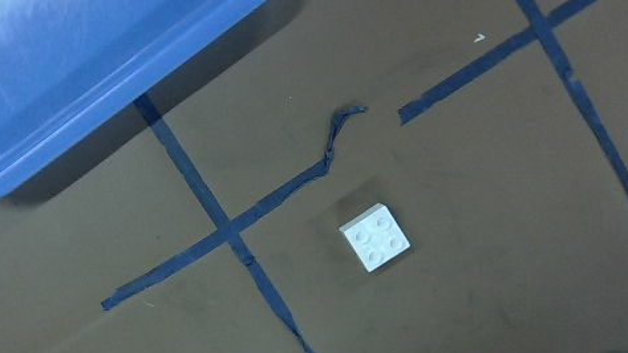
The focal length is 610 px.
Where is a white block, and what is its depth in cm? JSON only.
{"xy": [375, 234], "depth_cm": 39.7}
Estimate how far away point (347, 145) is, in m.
0.407
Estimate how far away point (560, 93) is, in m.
0.400
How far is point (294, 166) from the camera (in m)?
0.409
